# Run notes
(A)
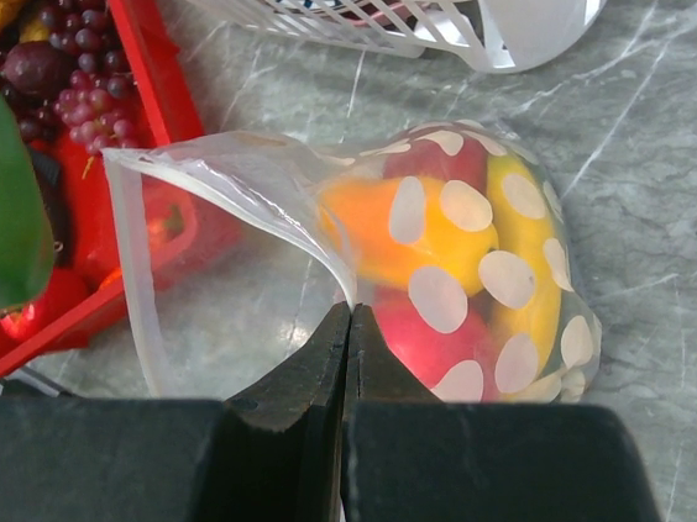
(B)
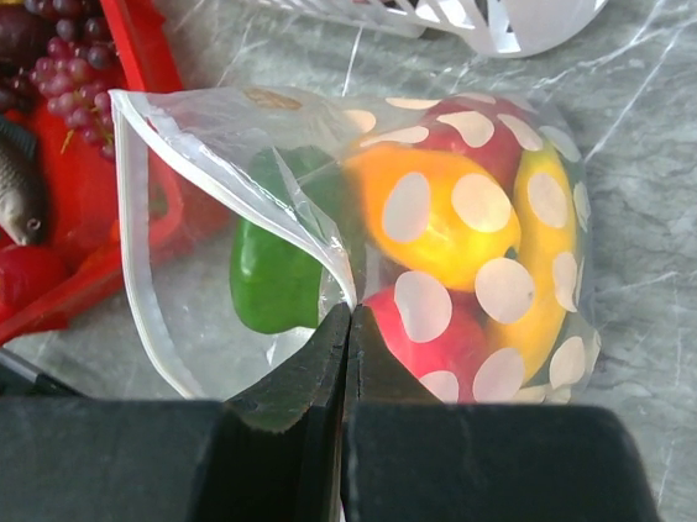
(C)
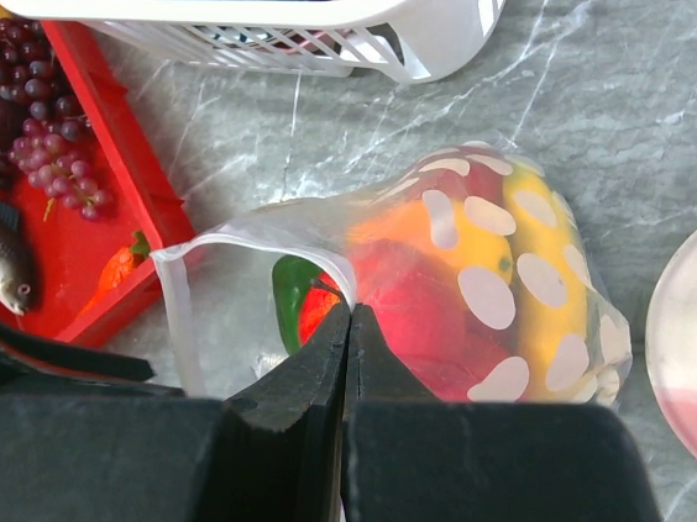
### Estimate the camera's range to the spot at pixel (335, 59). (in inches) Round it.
14

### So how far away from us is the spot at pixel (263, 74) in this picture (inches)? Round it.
18

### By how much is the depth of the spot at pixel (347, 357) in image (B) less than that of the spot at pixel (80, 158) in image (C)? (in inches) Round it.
16

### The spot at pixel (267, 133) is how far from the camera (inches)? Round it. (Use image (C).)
18

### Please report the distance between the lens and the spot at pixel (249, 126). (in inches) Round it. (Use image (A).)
18

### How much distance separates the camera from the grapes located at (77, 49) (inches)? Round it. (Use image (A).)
19

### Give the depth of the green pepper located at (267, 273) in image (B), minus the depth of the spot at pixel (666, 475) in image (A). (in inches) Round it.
-2

